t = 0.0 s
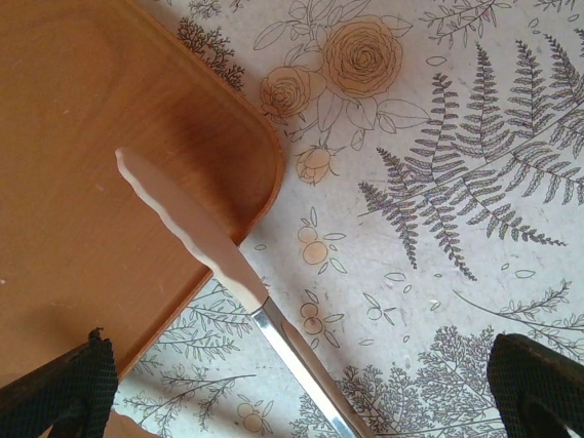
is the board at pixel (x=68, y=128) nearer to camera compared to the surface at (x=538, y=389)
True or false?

false

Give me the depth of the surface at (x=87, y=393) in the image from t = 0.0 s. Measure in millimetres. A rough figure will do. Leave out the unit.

84

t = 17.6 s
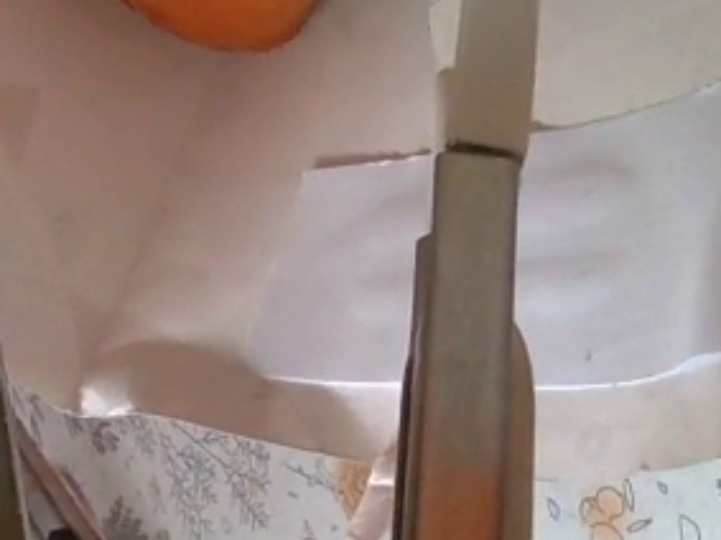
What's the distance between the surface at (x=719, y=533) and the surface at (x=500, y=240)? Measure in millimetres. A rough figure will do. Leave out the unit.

175

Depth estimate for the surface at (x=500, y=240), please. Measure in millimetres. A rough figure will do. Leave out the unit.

82

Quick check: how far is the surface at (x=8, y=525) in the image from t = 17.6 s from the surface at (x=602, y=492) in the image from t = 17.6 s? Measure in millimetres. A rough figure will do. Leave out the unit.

198

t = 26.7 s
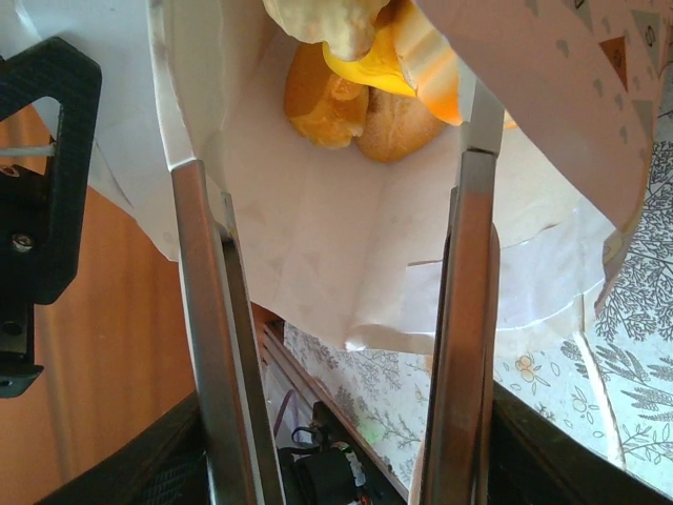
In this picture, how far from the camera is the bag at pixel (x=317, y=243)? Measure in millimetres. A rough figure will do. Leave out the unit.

241

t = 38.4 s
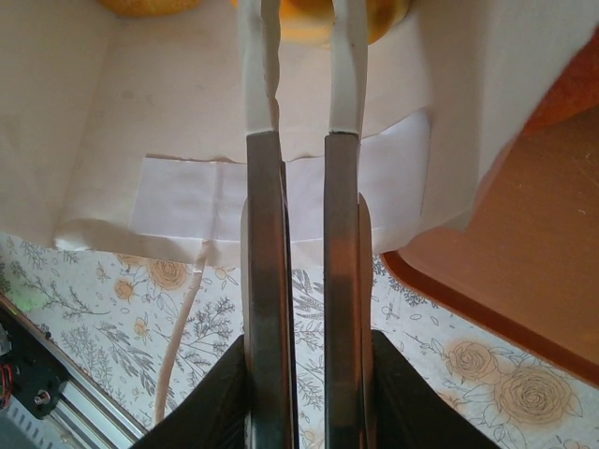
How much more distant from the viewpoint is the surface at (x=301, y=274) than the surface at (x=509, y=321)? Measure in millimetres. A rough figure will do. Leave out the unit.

44

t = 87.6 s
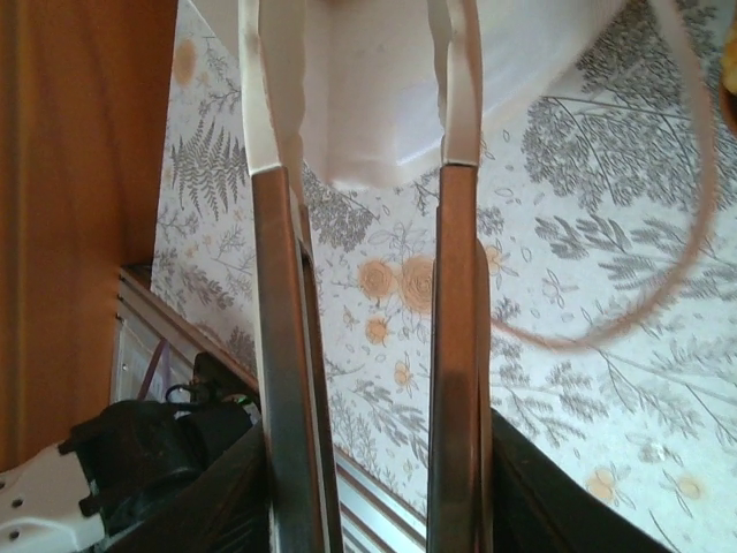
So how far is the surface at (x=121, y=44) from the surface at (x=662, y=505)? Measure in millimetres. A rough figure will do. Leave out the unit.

638

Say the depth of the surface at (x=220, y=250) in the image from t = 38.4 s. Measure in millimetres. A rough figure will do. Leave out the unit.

172

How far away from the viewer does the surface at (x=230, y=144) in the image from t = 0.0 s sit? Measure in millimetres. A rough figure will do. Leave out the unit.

205

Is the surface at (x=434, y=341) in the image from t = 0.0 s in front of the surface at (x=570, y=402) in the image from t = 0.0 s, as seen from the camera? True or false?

false

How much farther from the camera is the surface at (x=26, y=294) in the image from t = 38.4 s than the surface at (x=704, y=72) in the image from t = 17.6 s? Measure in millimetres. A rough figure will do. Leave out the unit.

154

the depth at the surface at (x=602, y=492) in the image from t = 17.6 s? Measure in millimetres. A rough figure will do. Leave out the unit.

254

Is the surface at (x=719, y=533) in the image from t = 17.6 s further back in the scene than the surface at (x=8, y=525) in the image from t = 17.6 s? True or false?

true

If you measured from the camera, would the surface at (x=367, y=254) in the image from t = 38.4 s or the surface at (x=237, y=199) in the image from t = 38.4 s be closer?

surface at (x=367, y=254) in the image from t = 38.4 s

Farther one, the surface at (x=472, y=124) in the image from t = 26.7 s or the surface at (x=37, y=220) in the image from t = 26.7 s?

surface at (x=37, y=220) in the image from t = 26.7 s

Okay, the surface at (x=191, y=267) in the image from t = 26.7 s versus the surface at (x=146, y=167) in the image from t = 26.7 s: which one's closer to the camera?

surface at (x=191, y=267) in the image from t = 26.7 s

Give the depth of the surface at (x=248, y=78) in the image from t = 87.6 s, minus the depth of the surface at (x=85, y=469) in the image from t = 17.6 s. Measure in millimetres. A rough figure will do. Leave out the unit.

-412

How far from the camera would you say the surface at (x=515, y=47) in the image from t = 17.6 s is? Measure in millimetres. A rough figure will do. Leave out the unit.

88

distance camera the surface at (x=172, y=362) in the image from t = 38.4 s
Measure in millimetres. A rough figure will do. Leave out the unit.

317

